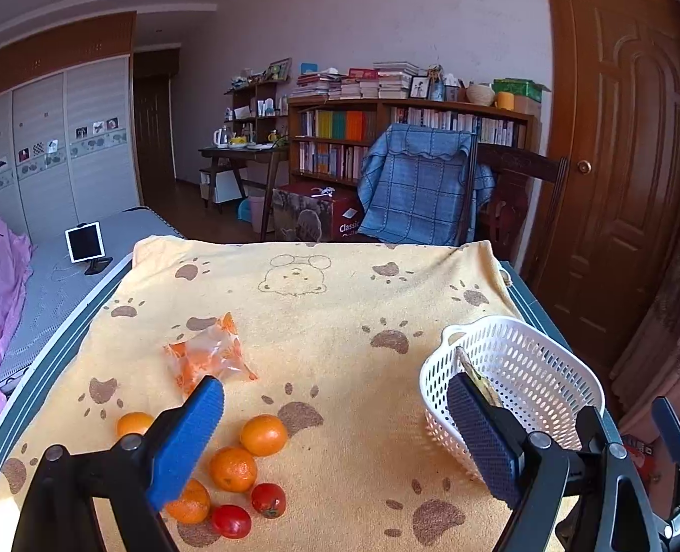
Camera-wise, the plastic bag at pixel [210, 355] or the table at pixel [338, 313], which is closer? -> plastic bag
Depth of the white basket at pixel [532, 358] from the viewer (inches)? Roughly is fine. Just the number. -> 11
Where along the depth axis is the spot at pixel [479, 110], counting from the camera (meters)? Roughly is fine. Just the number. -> 1.15
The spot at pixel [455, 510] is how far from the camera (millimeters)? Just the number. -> 188
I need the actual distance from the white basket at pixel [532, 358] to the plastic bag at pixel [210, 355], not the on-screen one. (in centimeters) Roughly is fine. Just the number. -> 34
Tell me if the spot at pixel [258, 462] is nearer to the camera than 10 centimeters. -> No.
